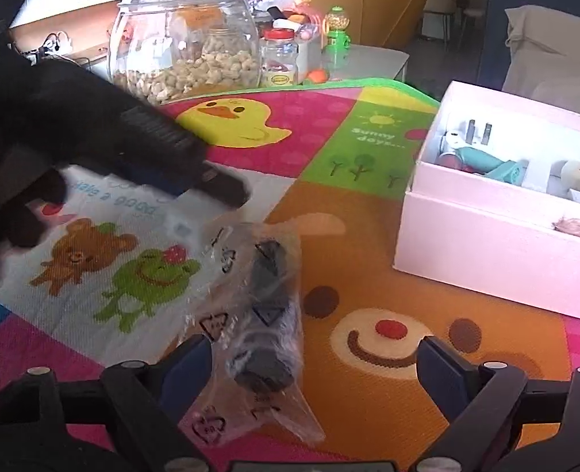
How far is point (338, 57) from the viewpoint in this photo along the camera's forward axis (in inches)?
48.50

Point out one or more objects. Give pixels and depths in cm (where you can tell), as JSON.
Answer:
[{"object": "pink box", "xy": [560, 250], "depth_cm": 18.8}, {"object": "clear plastic bag", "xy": [260, 307]}]

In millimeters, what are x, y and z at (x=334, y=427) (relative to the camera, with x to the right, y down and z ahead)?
(17, 78, 160)

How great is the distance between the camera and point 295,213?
0.289 metres

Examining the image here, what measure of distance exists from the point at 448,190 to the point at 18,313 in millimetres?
242

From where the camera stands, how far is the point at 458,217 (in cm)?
20.6

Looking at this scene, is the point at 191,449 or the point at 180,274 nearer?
the point at 191,449

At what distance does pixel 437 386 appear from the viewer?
0.109 metres

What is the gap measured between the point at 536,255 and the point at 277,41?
2.479ft

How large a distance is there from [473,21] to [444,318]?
4.092 m

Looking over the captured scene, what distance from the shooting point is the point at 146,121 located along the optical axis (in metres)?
0.161

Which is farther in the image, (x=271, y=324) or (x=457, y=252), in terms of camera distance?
(x=457, y=252)

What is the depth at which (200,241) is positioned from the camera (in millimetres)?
264

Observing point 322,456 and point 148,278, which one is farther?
point 148,278

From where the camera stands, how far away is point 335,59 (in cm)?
121.6

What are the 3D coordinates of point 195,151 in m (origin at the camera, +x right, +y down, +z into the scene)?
(-0.042, -0.037, 0.183)

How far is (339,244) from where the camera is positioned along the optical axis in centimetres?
26.1

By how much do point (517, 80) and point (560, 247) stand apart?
156.1cm
